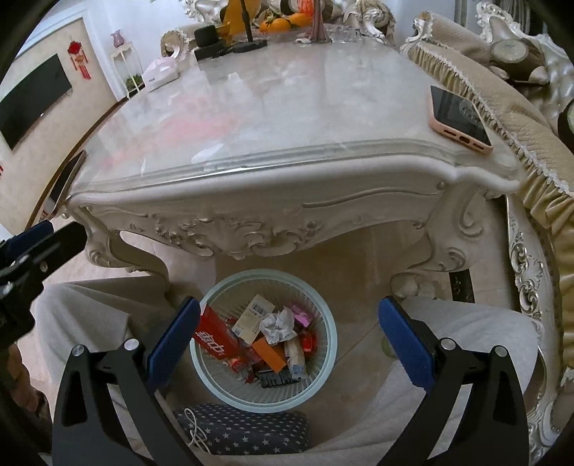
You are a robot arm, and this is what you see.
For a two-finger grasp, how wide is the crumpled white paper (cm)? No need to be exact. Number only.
6
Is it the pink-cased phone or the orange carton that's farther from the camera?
orange carton
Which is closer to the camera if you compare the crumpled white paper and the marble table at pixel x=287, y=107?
marble table
